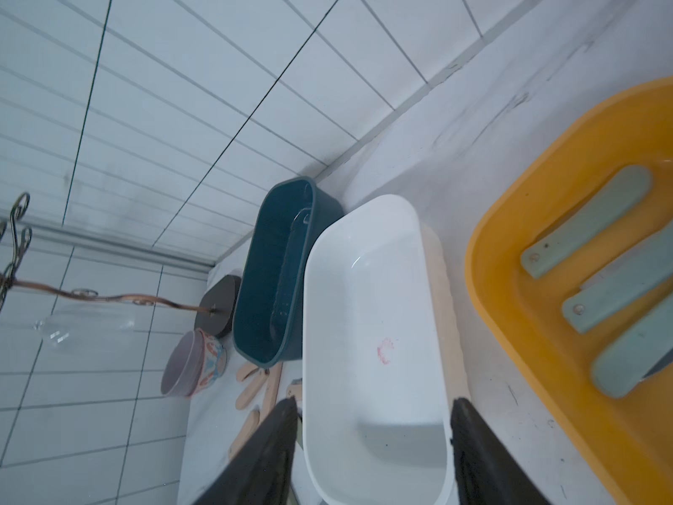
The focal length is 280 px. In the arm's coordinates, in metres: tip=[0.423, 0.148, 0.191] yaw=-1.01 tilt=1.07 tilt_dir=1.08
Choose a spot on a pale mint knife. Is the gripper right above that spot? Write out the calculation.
Pale mint knife: pixel (626, 188)
Going straight down, the gripper lands at: (525, 396)
Error right in the image ≈ 0.091 m
Error up in the image ≈ 0.122 m
Image right, in the arm's axes = (cos(yaw), sin(yaw)) = (cos(-1.01), sin(-1.01)) = (0.532, -0.847)
Image up, in the arm's axes = (-sin(yaw), cos(yaw)) = (0.847, 0.532)
Move = error right × image right + error up × image up = 0.091 × (0.532, -0.847) + 0.122 × (0.847, 0.532) = (0.152, -0.012) m
Target = tip + move = (0.423, 0.148) + (0.152, -0.012) = (0.575, 0.136) m
Distance to move = √(0.152² + (-0.012)²) = 0.152 m
Lined up (within 0.02 m)? 0.152 ≥ 0.02, so no
